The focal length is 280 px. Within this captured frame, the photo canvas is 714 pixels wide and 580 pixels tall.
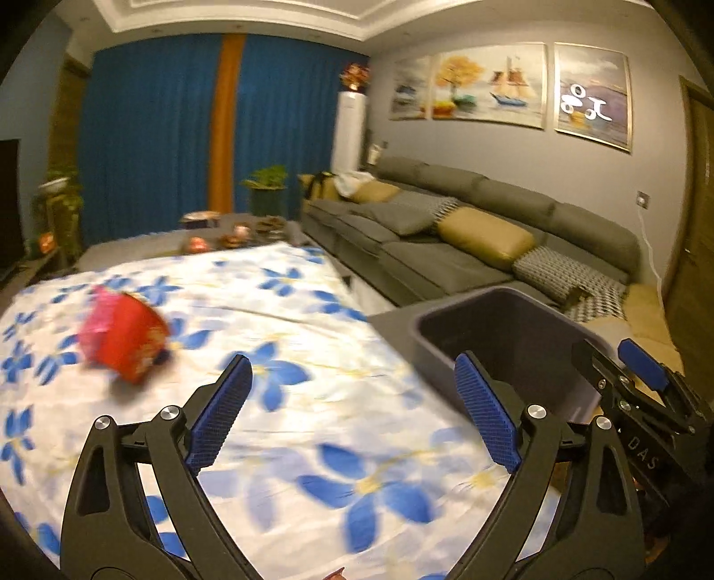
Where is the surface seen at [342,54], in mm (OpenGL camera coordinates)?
(-151, 2949, -2570)

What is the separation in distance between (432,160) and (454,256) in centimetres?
132.3

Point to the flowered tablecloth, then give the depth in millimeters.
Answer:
(313,401), 246 millimeters

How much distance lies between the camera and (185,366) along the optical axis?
253 millimetres

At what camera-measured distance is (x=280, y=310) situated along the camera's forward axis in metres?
0.382

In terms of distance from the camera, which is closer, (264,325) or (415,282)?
(264,325)

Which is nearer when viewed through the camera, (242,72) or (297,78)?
(242,72)

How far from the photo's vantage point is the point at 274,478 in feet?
0.543

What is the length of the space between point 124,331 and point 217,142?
298.6cm

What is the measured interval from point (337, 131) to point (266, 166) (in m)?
0.950

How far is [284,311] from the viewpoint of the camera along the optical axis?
0.380 metres

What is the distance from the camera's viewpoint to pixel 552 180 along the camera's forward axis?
1402 mm

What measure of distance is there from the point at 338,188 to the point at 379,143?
0.962 m

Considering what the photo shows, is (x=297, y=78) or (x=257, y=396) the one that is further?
(x=297, y=78)

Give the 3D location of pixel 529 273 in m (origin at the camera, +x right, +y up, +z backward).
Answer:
(0.929, 0.055, -1.224)

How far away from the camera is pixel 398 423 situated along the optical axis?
0.760 ft

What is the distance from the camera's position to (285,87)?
2490mm

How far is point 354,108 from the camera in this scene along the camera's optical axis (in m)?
2.728
